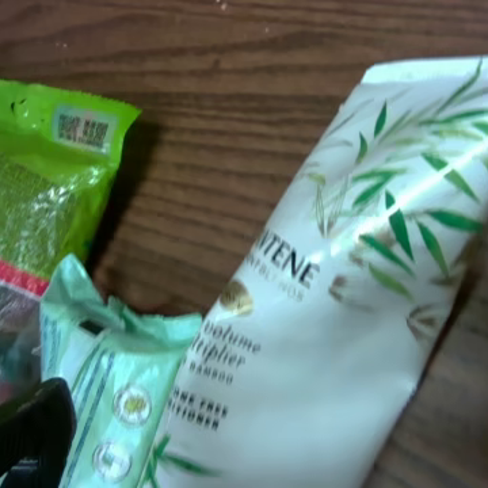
Along the tool's pointing axis, how far past the tip is the green packet at 114,350 in centimeters? Answer: Roughly 4.0 centimeters
teleop check: sideways distance from claw to the green packet at 114,350 in centimeters? Answer: Left: 5.4 centimeters
